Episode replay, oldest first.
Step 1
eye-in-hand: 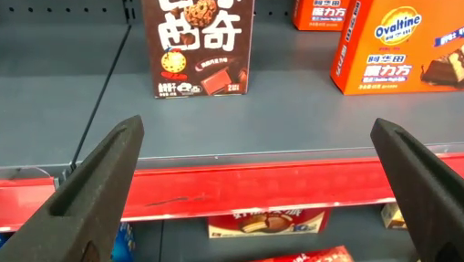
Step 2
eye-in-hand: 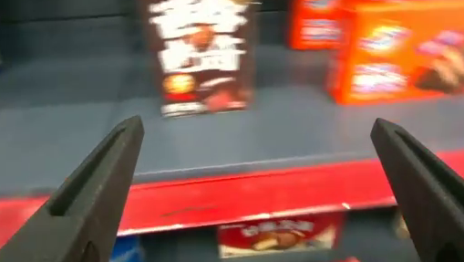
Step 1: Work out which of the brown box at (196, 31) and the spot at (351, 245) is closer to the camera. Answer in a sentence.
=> The brown box at (196, 31) is closer to the camera.
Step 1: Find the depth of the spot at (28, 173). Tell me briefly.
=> Somewhere near 22.0 cm.
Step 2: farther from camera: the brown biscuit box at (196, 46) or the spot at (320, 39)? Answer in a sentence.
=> My answer is the spot at (320, 39).
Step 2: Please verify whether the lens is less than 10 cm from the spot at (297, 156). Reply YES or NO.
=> NO
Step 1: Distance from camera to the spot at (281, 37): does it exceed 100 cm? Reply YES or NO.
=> NO
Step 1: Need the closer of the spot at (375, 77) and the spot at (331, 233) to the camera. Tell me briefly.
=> the spot at (375, 77)
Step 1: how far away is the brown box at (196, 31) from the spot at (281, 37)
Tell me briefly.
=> Around 19.7 cm.
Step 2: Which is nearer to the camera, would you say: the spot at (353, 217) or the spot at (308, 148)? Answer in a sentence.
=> The spot at (308, 148) sits closer.
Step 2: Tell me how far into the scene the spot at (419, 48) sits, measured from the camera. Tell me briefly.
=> About 30.6 cm.
